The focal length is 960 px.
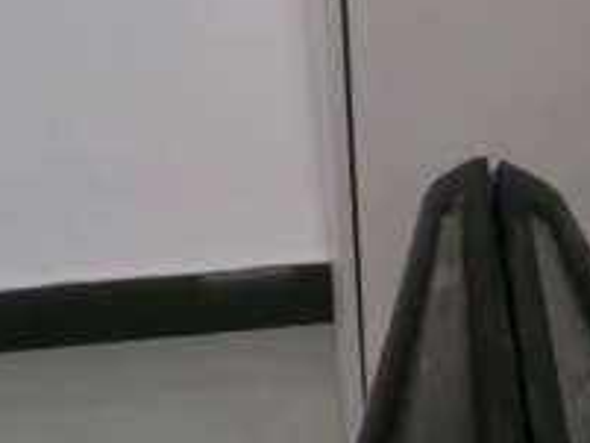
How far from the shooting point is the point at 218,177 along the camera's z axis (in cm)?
67.0

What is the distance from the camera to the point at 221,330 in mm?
725

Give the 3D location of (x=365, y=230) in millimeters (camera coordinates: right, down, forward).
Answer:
(34, 4, 451)

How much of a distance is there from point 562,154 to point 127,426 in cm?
37.5

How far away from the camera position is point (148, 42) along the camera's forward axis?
62.0 centimetres

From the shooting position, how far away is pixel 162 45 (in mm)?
622

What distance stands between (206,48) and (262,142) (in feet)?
0.24

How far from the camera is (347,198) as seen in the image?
1.446 ft

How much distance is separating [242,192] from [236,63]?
0.312 feet

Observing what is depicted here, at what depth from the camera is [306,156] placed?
0.66m

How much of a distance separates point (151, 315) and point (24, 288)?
0.09 metres

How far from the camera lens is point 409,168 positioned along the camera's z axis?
433 mm

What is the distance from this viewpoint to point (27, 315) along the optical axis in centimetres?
71.2

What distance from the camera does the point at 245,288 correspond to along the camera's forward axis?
71.0cm

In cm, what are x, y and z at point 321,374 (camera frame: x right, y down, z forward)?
(2.1, 10.9, 69.0)

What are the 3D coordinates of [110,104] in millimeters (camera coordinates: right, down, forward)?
(-117, -76, 641)
